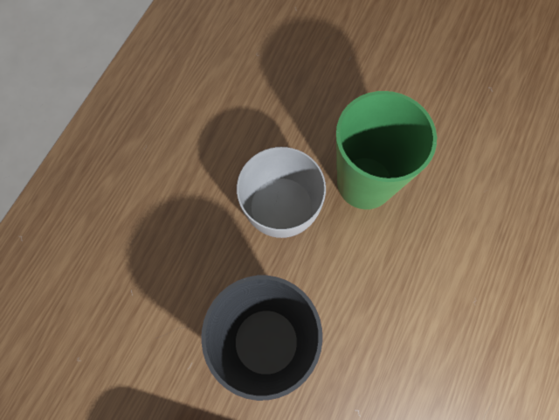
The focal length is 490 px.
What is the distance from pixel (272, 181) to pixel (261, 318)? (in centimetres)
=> 13
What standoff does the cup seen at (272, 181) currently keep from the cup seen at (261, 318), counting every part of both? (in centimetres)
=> 5
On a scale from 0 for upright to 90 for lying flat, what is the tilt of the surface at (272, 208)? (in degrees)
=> 90
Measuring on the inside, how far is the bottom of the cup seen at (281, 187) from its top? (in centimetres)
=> 5
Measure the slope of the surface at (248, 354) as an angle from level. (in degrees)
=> 0
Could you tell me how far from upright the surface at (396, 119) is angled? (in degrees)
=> 7
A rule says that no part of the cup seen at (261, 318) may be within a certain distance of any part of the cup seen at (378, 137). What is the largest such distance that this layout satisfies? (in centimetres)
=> 10
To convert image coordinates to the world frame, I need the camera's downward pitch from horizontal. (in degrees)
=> 72
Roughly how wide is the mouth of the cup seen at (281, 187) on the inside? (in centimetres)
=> 7
